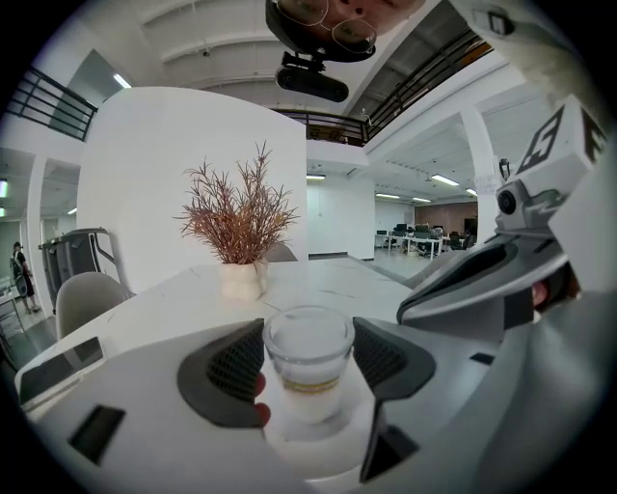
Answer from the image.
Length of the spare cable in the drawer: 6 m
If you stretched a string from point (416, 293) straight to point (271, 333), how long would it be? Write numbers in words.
four inches

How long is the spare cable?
The spare cable is 6 m long.

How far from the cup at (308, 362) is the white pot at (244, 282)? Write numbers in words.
nine inches

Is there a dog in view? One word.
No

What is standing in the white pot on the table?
A reddish-brown branching plant

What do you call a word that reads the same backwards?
A palindrome

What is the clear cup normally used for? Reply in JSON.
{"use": "holding drinks"}

